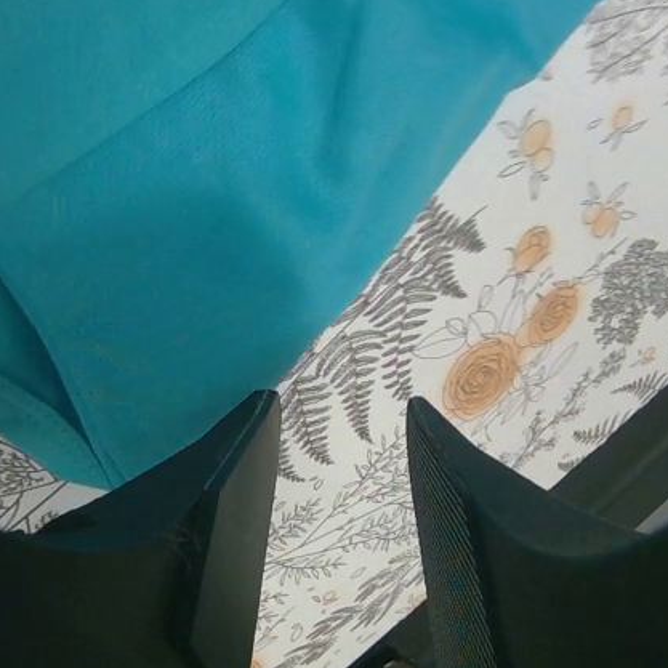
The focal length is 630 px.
If I push the teal cloth near (136, 160) from its left side, will it move away from the centre or toward the centre of the photo? Answer: toward the centre
If the robot turns its camera a little to the right, does the flowered table cover near (646, 188) move toward the middle of the view? Answer: yes
